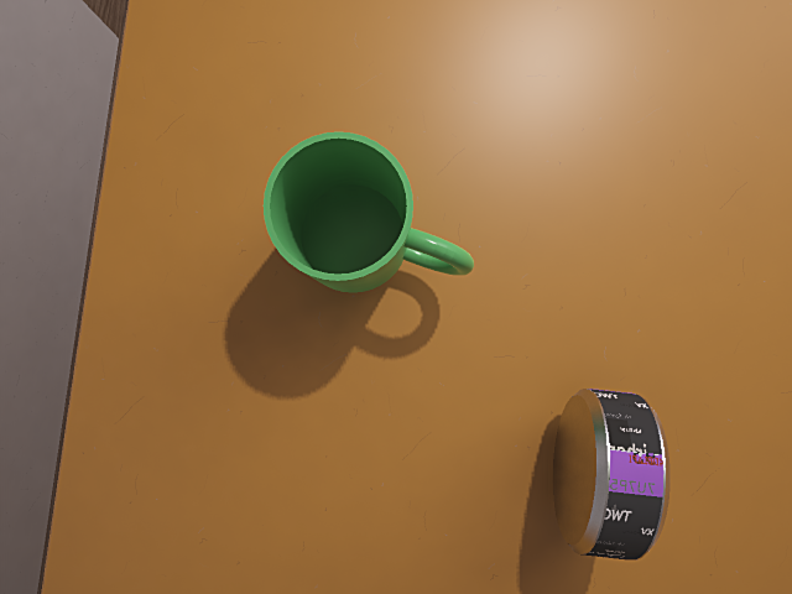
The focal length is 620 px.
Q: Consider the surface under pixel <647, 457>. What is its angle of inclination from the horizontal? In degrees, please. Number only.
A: 22
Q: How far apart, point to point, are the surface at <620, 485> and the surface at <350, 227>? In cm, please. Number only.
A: 20.4
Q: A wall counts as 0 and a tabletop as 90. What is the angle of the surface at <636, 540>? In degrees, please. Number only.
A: 56
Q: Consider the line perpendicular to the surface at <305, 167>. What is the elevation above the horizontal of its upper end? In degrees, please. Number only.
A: 0
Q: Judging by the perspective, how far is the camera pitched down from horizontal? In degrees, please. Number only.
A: 87
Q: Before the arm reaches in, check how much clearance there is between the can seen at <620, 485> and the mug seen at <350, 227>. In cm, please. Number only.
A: 8.8
